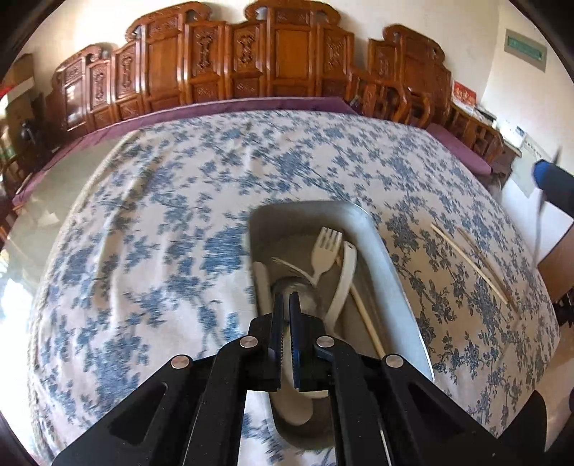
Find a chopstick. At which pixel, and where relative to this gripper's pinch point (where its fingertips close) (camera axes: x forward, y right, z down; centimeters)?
[366,315], offset (6.8, 7.8, 3.6)

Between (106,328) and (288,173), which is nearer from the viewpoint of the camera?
(106,328)

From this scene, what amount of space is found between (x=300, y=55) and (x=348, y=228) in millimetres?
1173

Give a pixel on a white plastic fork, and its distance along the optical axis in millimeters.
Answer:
(325,251), 235 millimeters

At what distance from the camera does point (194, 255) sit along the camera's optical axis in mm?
235

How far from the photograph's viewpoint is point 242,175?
329 millimetres

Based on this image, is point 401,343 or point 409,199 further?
point 409,199

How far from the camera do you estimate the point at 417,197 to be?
0.336m

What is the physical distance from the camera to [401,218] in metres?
0.296

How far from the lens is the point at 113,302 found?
0.186m

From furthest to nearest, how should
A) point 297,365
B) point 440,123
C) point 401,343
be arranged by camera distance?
point 440,123
point 401,343
point 297,365

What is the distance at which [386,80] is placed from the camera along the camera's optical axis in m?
0.659

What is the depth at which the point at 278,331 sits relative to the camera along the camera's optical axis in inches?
3.49

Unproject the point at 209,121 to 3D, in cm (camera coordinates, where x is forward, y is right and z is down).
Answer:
(47.8, -19.7, -31.4)

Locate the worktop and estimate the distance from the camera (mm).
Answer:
[161,215], 270 mm

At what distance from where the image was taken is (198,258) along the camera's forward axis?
0.233m

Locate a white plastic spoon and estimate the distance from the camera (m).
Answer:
(344, 283), 0.200 m

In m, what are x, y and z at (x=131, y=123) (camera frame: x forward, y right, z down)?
(0.815, -0.812, -0.630)

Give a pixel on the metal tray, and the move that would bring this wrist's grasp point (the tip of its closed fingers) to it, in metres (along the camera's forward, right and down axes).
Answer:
[387,272], offset (0.051, 0.091, -0.009)

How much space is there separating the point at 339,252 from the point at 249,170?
7.90 inches

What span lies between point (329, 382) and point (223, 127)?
1.726ft

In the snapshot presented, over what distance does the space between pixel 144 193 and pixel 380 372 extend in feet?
1.231
